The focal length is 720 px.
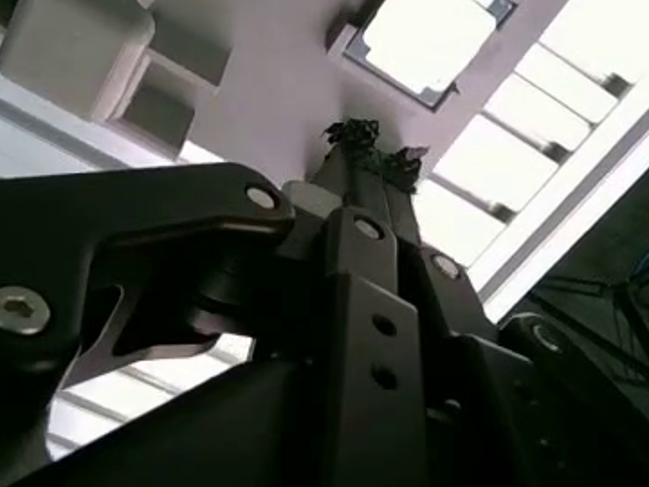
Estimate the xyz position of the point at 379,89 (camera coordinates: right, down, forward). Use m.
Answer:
(0.024, -0.068, 0.317)

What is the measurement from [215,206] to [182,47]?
19.7cm

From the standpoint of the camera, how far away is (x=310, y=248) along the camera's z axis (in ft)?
0.386

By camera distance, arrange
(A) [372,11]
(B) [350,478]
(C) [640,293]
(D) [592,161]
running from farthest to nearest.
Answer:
1. (C) [640,293]
2. (D) [592,161]
3. (A) [372,11]
4. (B) [350,478]

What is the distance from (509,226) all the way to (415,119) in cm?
8.1

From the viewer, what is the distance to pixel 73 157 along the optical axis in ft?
1.127

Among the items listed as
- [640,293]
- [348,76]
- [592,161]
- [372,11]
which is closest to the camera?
[372,11]

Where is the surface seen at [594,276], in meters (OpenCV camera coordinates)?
(0.530, 0.065, 1.421)

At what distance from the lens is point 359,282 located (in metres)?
0.100

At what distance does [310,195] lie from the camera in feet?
0.453

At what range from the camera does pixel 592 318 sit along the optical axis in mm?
1344

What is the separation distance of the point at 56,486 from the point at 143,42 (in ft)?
0.421

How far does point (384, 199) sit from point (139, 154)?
0.223m

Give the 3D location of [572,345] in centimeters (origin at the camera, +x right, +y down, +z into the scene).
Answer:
(4.2, 1.7, 12.1)

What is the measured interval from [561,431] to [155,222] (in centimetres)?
6.0

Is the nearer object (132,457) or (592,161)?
(132,457)

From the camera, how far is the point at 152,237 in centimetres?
9.6

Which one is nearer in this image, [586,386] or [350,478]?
[350,478]

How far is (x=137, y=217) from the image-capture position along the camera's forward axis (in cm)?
9.6

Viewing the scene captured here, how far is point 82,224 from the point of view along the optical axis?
0.090 m

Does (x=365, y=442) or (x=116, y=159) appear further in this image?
(x=116, y=159)

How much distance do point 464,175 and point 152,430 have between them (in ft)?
0.971

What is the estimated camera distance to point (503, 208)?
0.362 m
